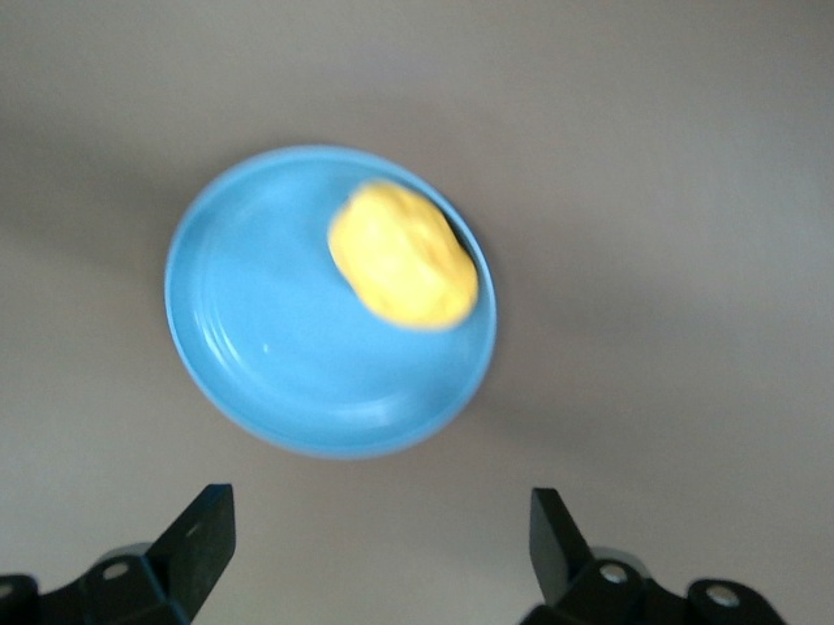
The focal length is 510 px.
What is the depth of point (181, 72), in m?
0.276
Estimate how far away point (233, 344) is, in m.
0.327
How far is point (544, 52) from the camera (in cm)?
27.0
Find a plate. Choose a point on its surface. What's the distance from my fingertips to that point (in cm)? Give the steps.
Where the fingertips would meet: at (387, 498), depth ~ 16.4 cm
Plate: at (274, 332), depth ~ 32.5 cm
Forward = object depth - fingertip depth = 32.5 - 16.4 = 16.1 cm
Right of the fingertips ~ -8.3 cm
Down from the fingertips ~ -4.8 cm
Straight-line distance = sqrt(forward**2 + right**2 + down**2) = sqrt(16.1**2 + (-8.3)**2 + (-4.8)**2) = 18.7 cm
